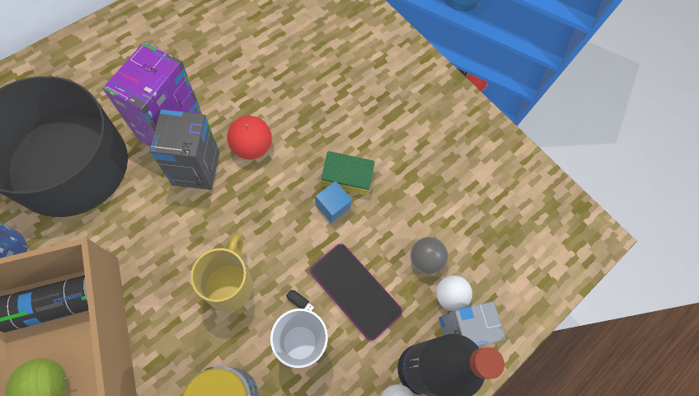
viewer distance to the can @ [43, 304]: 69 cm
direct distance the box @ [474, 323]–the phone @ [356, 291]: 19 cm
the box @ [474, 323] depth: 69 cm
direct distance the mug @ [222, 277]–the can @ [43, 304]: 25 cm
dist the point at [365, 275] to the point at [190, 201]: 33 cm
farther from lens, the point at [190, 201] or the point at [100, 345]: the point at [190, 201]
